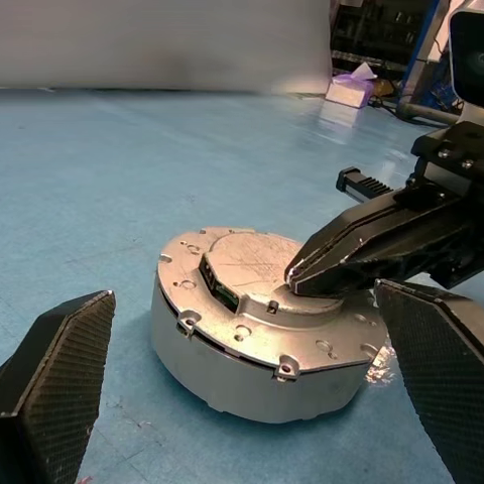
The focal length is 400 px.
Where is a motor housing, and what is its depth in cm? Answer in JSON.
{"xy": [253, 379], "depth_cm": 12.6}
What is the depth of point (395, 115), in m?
0.977
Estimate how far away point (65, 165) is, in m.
0.329
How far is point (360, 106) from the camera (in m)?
0.992
